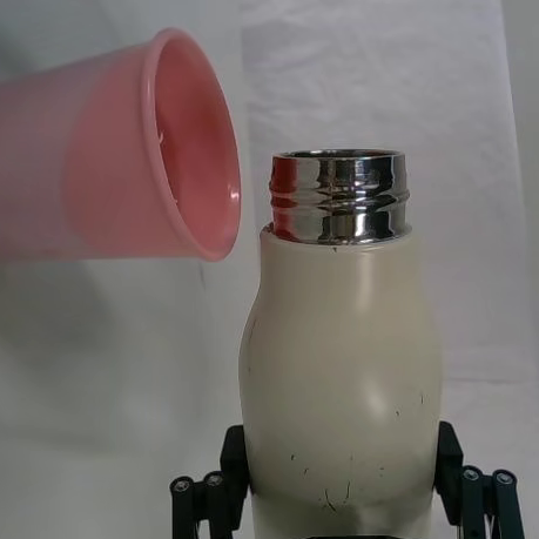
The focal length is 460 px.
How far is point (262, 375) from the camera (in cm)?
14.1
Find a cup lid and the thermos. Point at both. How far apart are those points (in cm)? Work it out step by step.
Cup lid: pixel (120, 154), depth ≈ 11.1 cm
Thermos: pixel (341, 365), depth ≈ 13.1 cm
Gap in the image plane ≈ 7.6 cm
Depth gap = 13.1 - 11.1 = 2.0 cm
Straight-line distance = sqrt(gap in the image plane^2 + depth gap^2) = sqrt(7.6^2 + 2.0^2) = 7.9 cm
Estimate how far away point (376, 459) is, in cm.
13.9
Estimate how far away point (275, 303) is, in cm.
13.6
